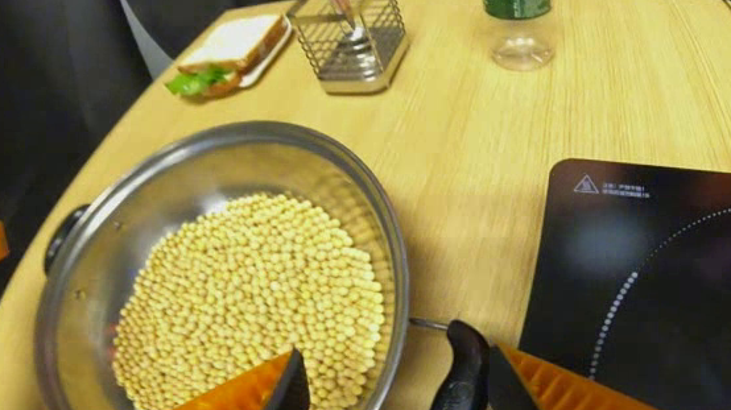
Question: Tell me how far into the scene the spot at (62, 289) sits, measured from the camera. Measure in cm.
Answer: 26.2 cm

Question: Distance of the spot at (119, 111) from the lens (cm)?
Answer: 82.7 cm

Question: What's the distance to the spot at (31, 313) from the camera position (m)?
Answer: 0.336 m

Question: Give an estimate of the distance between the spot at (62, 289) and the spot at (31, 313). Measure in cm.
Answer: 15.2 cm

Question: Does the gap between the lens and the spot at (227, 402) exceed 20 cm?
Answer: no

